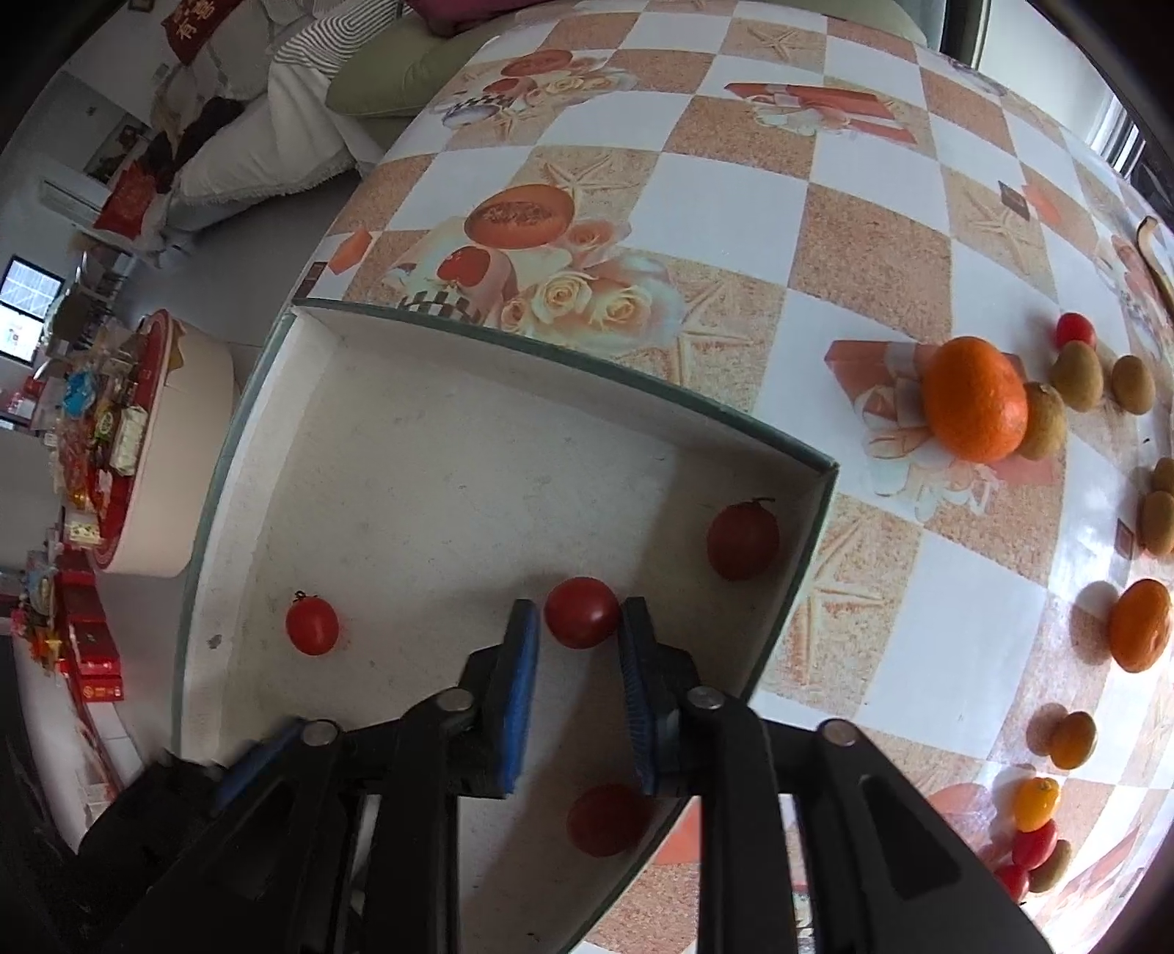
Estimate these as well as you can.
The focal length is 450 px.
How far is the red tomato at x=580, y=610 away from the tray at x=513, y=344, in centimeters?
7.5 centimeters.
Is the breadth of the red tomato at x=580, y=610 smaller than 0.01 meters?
No.
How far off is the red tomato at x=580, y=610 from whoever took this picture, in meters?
0.114 meters.
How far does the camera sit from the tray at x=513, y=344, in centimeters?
12.0 centimeters.
